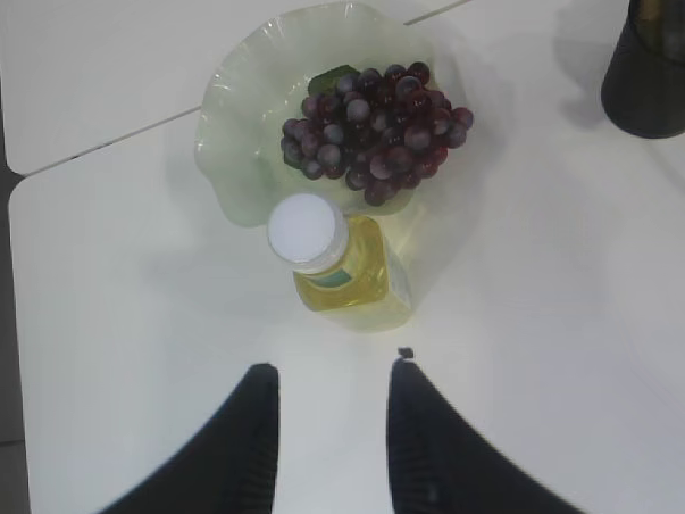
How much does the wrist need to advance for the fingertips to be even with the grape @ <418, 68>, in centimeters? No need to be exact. About 36 cm.
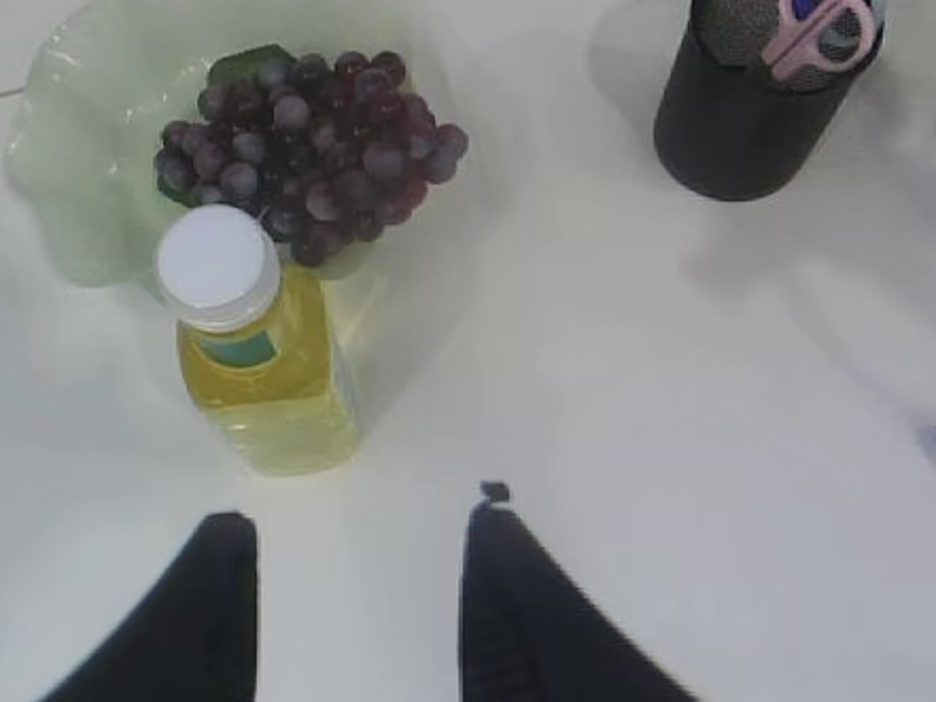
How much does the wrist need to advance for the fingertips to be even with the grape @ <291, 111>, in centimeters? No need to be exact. About 41 cm.
